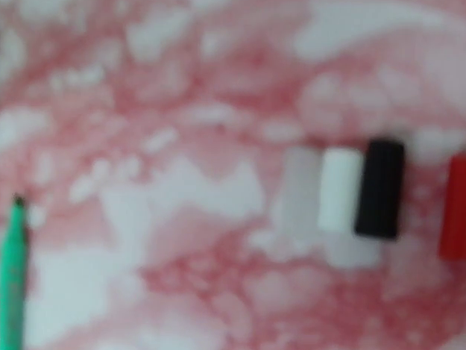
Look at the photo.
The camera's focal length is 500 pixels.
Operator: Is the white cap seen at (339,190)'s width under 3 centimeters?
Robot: yes
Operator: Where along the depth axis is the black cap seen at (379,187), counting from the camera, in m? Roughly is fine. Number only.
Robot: 0.18
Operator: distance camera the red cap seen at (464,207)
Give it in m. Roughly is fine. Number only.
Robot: 0.17
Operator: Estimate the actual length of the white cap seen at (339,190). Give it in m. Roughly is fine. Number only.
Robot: 0.03
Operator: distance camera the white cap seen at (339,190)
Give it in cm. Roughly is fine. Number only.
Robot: 19
